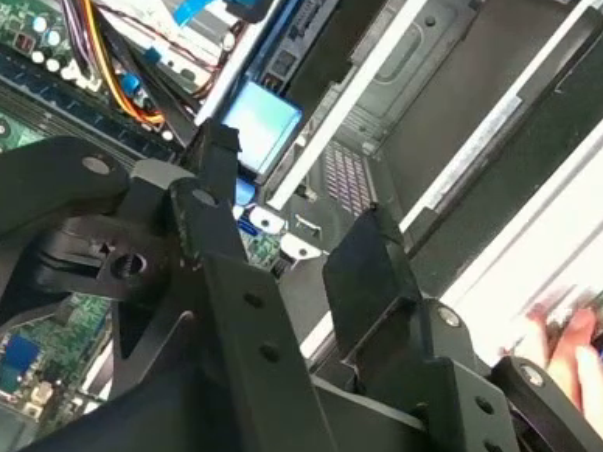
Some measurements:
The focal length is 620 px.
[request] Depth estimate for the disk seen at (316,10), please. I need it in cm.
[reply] ~19.8 centimetres
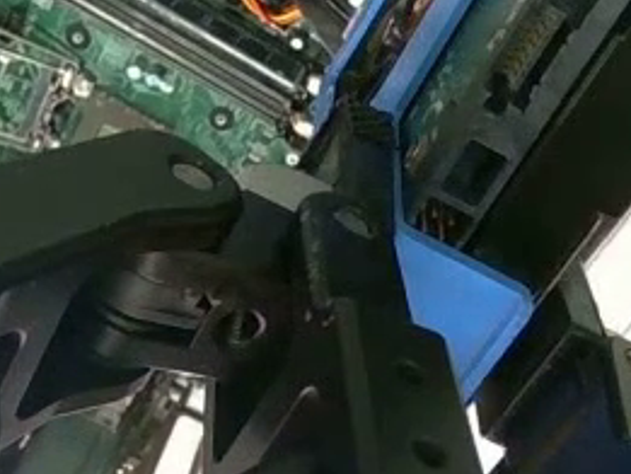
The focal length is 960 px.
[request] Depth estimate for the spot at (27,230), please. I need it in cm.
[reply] ~8.9 centimetres
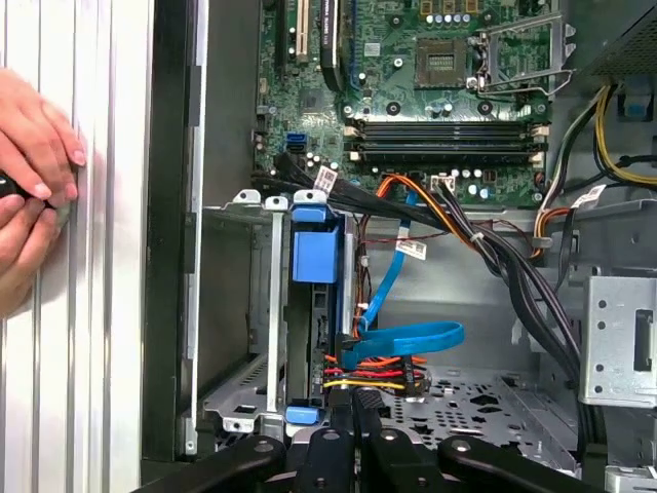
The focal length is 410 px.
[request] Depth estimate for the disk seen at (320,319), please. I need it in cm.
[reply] ~22.0 centimetres
